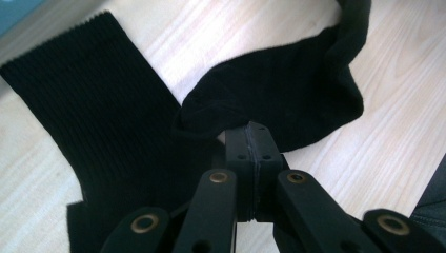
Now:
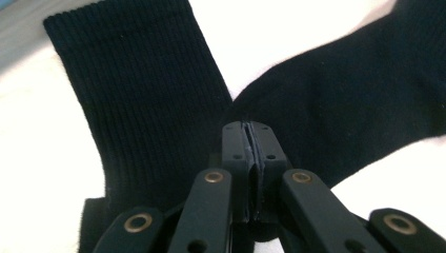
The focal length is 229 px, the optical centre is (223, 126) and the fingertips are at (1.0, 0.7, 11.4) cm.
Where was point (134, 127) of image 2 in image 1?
[96, 140]
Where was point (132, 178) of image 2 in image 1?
[102, 180]
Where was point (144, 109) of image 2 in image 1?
[103, 125]
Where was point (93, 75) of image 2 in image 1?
[52, 105]
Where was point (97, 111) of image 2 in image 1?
[62, 132]
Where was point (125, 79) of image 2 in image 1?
[81, 102]
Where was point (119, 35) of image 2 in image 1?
[67, 67]
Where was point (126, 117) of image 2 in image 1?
[88, 134]
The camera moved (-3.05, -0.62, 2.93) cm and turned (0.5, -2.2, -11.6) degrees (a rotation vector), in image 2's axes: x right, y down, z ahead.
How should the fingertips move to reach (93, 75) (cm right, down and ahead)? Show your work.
Match in image 1: (52, 105)
Lens distortion: small
With the camera's turn undone = (52, 105) rotated by (-0.5, 2.2, 11.6) degrees = (73, 75)
Shift in x = 73 - 93 = -20 px
Pixels from centre = 73 - 223 = -150 px
Depth = (focal length * move right - pixels from centre * move ahead) / shift = (229 * (-3.05) - (-150) * 2.93) / (-20) = (-698.45 - (-439.5)) / (-20) = -258.95 / (-20) = 12.9 cm
Right of the camera = (x - centre x) * depth / focal length = (93 - 223) * 12.9 / 229 = -7.3 cm
Down from the camera = (y - centre y) * depth / focal length = (75 - 126) * 12.9 / 229 = -2.9 cm
From the fingertips = (right, down, depth) - fingertips = (-7.3, -2.9, 12.9) - (1.0, 0.7, 11.4) = (-8.3, -3.6, 1.5) cm
Would closing now pinch that exact spot? no
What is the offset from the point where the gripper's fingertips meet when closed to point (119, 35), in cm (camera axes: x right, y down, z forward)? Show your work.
Match in image 1: (67, 67)
Lens distortion: small
With the camera's turn undone = (67, 67) rotated by (-0.5, 2.2, 11.6) degrees = (94, 42)
Shift in x = 94 - 119 = -25 px
Pixels from centre = 94 - 223 = -129 px
Depth = (focal length * move right - pixels from centre * move ahead) / shift = (229 * (-3.05) - (-129) * 2.93) / (-25) = (-698.45 - (-377.97)) / (-25) = -320.48 / (-25) = 12.8 cm
Right of the camera = (x - centre x) * depth / focal length = (119 - 223) * 12.8 / 229 = -5.8 cm
Down from the camera = (y - centre y) * depth / focal length = (35 - 126) * 12.8 / 229 = -5.1 cm
From the fingertips = (right, down, depth) - fingertips = (-5.8, -5.1, 12.8) - (1.0, 0.7, 11.4) = (-6.8, -5.8, 1.4) cm
Would closing now pinch that exact spot? no
